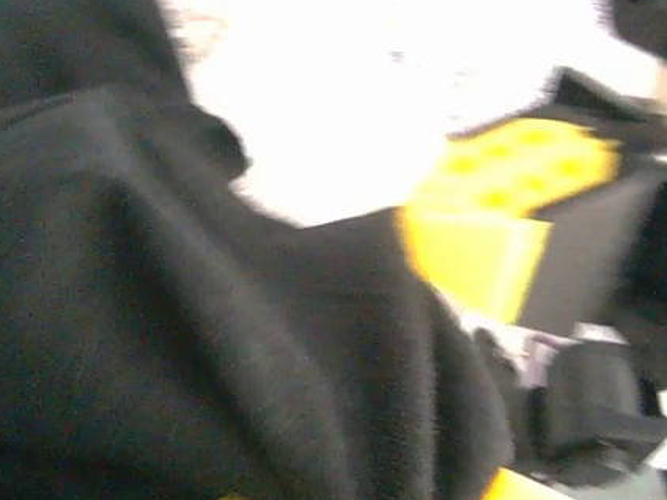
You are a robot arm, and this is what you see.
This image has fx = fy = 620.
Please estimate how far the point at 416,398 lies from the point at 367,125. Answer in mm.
467 mm.
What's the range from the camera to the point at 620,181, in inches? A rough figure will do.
6 in.
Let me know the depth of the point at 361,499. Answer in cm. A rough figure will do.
7 cm.
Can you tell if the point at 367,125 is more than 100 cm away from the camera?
No.
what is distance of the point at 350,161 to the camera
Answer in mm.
489 mm.
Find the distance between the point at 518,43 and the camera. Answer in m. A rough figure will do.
0.59 m.
